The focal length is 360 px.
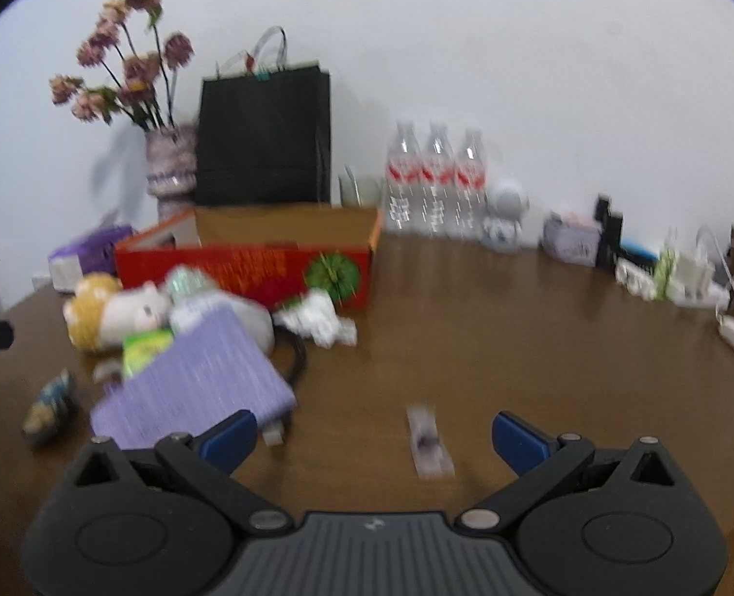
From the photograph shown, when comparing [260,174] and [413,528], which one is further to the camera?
[260,174]

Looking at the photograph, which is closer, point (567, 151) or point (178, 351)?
point (178, 351)

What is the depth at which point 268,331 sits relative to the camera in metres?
0.296

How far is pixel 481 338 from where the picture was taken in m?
0.340

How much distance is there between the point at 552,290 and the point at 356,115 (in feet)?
1.599

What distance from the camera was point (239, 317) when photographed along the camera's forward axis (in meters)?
0.277

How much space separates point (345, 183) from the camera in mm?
680

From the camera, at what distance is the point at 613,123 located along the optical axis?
559 mm

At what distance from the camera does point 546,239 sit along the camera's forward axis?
662mm

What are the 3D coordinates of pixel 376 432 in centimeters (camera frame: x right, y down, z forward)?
(0.6, 8.8, 22.4)

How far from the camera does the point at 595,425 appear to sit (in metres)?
0.223

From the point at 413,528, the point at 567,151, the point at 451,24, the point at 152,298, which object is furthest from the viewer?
the point at 567,151

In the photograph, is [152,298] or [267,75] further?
[267,75]

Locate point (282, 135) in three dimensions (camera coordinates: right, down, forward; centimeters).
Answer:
(-14.8, -28.8, 57.9)

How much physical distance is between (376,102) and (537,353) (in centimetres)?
56.1

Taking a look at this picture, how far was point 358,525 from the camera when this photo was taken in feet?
0.168

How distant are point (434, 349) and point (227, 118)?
1.854 ft

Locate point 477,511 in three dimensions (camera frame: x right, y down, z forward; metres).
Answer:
(0.020, 0.039, 0.055)

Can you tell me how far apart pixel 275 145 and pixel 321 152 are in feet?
0.279

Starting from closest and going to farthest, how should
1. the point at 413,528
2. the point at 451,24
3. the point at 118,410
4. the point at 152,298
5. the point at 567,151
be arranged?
the point at 413,528 < the point at 118,410 < the point at 152,298 < the point at 451,24 < the point at 567,151

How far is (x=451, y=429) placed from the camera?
0.227 m

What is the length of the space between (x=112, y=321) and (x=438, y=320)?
32.9 centimetres

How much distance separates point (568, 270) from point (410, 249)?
0.937 feet
